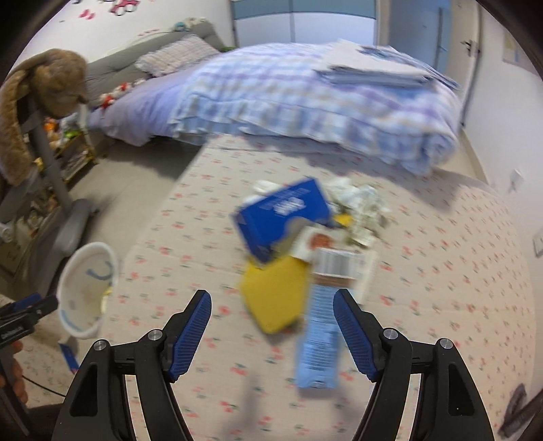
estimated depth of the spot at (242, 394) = 170 mm.
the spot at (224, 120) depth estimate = 408 mm.
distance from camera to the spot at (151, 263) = 262 mm.
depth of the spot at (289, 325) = 212 mm.
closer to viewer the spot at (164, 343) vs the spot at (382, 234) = The spot at (164, 343).
